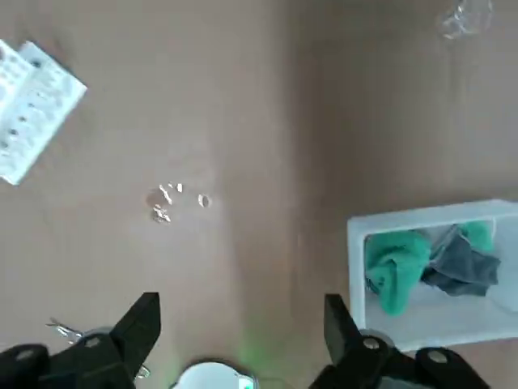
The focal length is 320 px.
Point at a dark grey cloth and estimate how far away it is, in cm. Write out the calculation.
Position in the image: (459, 271)
Opposite edges: (436, 254), (488, 288)
Apparent size = √((488 - 436)² + (288 - 254)²) = 62 px
True size ≈ 12.0 cm
Distance = focal length × true size / apparent size = 320 × 12.0 / 62 = 61.9 cm
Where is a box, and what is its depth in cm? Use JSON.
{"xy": [435, 319], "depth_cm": 62.2}
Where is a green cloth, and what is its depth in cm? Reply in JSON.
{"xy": [396, 255], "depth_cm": 58.2}
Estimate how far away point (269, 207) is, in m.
0.59
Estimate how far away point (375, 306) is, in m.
0.65
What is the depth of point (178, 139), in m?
0.54
